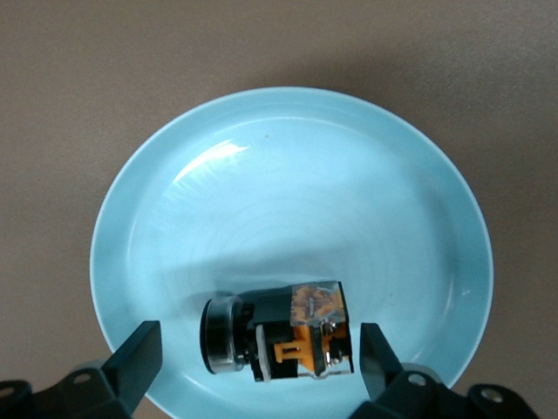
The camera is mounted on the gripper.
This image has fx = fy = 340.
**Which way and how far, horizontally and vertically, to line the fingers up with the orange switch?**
Right 0.9 cm, then up 1.1 cm.

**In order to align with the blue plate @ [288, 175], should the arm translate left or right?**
Right.

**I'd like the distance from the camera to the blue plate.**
About 15.7 cm.

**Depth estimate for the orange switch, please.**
About 14.2 cm.

